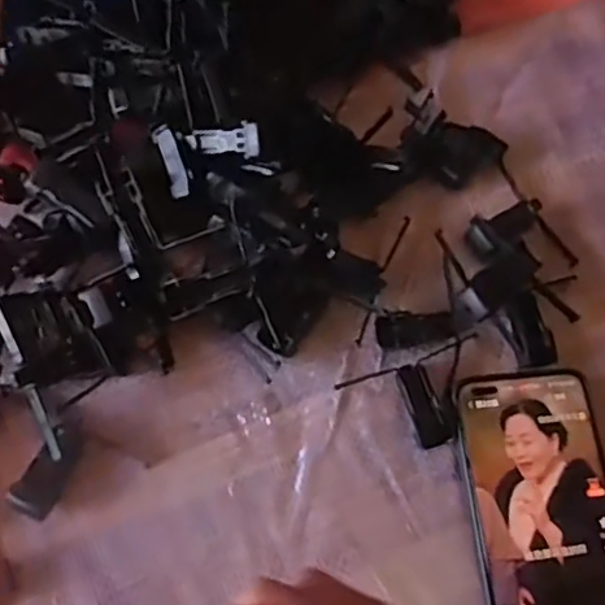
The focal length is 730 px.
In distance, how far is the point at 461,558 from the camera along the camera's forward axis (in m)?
0.365

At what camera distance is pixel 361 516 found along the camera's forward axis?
37.5 centimetres

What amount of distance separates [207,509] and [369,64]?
30.2 centimetres

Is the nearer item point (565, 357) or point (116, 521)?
point (116, 521)

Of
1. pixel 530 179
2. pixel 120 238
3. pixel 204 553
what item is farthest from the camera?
pixel 530 179

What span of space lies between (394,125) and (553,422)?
0.206 m

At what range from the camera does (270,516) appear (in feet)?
1.219

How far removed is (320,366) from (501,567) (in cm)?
14.1

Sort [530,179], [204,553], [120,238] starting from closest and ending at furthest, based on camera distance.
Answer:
[204,553] < [120,238] < [530,179]

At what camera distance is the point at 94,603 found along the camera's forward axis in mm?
349

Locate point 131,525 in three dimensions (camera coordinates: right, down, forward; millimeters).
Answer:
(-85, 112, 365)

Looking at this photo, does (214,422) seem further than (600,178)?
No

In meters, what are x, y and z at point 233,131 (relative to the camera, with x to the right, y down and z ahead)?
(-0.037, -0.092, 0.399)

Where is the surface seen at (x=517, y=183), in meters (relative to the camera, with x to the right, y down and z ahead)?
(0.137, -0.076, 0.462)

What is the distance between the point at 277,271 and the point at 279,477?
0.369ft

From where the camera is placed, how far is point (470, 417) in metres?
0.391

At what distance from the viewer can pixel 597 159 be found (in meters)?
0.478

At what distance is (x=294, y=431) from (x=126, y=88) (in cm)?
21.4

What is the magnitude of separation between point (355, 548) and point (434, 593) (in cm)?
4.5

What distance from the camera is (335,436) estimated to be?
390mm

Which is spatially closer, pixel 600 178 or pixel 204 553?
pixel 204 553

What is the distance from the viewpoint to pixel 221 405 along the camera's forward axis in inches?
15.46

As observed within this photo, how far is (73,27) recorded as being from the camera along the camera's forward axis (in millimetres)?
425
